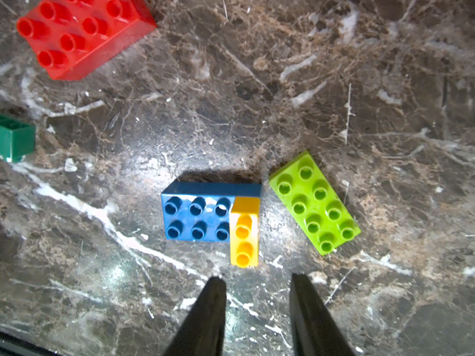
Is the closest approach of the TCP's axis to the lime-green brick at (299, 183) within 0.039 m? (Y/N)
Y.
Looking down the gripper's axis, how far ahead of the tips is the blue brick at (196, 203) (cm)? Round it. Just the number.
5
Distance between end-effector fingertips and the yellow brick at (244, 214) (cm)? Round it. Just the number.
4
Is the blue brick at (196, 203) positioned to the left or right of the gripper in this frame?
left
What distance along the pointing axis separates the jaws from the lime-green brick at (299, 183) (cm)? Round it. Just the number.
6
